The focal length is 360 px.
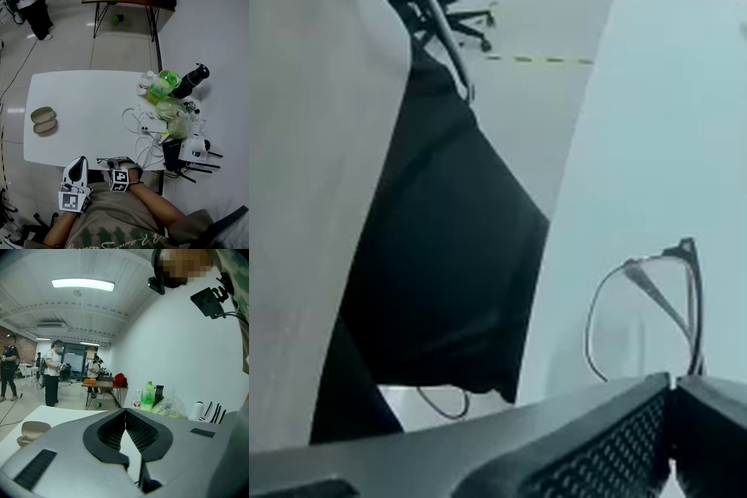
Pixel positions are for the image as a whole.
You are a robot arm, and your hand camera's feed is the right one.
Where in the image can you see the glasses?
(644, 312)

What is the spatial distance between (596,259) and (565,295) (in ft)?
0.089

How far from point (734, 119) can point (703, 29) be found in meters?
0.183

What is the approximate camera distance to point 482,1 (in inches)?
96.37

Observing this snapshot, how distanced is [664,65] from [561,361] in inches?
11.27

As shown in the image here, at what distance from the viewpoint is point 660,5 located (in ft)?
1.217

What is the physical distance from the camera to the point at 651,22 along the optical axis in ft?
1.133

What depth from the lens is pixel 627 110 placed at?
0.263 metres

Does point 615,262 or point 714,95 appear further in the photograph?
point 714,95

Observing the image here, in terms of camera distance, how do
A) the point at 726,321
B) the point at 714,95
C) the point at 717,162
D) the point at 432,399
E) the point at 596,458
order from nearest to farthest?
1. the point at 596,458
2. the point at 726,321
3. the point at 717,162
4. the point at 714,95
5. the point at 432,399

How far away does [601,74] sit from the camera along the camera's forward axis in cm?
29.7

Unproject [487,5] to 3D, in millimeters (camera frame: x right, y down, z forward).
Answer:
(-210, -1696, 2373)

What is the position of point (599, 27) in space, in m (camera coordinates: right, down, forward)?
(0.518, -1.382, 1.954)

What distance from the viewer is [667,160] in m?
0.226

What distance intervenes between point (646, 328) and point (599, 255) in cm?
5.1

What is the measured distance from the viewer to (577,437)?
0.078 m

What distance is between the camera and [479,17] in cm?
222.6

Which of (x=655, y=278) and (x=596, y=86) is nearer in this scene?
(x=655, y=278)
